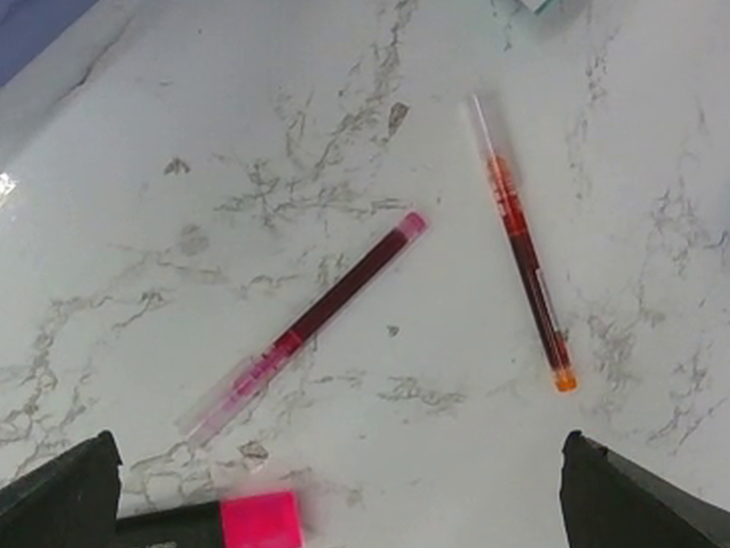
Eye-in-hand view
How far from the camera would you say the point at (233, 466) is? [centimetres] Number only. 33.9
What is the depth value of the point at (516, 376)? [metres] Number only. 0.364
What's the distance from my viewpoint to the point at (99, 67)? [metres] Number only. 0.339
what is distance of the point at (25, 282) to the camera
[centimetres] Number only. 32.8
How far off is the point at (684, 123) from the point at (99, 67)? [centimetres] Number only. 27.1
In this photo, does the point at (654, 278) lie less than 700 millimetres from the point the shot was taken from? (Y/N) Y.
